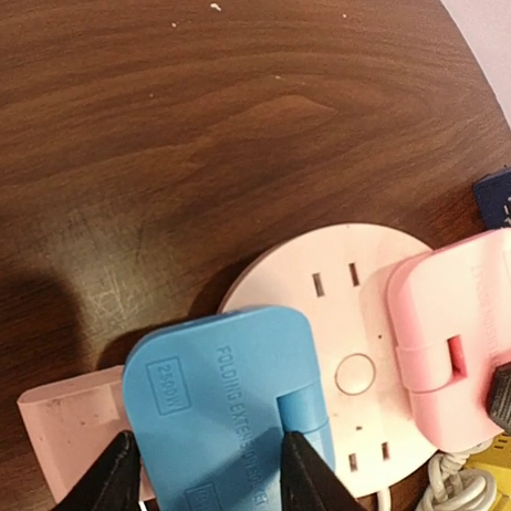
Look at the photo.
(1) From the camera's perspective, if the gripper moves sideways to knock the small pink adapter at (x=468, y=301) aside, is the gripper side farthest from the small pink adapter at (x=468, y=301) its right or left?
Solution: left
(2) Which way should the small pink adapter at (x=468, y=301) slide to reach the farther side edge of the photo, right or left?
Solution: left
